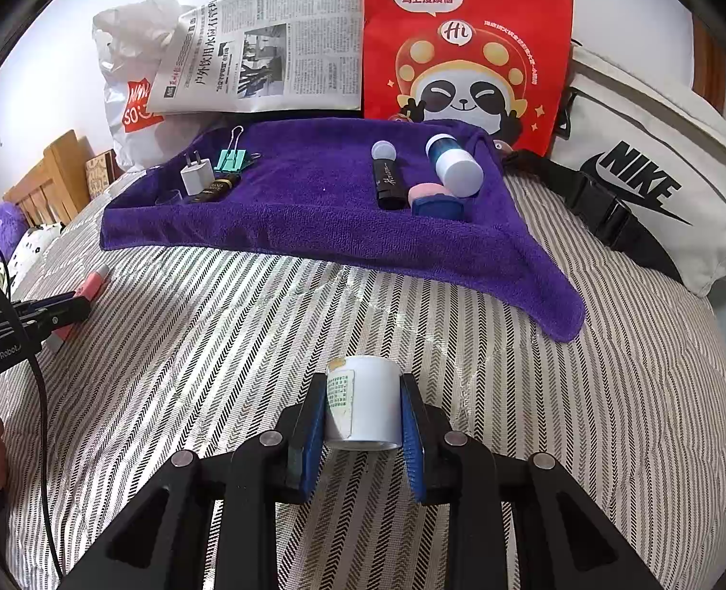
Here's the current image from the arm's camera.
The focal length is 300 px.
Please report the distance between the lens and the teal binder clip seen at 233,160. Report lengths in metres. 0.274 metres
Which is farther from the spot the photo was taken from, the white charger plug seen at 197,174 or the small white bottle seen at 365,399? the white charger plug
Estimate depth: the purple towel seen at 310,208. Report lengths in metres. 0.156 metres
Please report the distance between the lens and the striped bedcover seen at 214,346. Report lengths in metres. 0.139 metres
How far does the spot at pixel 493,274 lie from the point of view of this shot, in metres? 0.149 metres
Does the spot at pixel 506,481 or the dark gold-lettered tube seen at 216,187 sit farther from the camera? the dark gold-lettered tube seen at 216,187
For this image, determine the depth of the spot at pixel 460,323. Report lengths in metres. 0.147 metres
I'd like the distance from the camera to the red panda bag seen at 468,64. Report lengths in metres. 0.227 metres
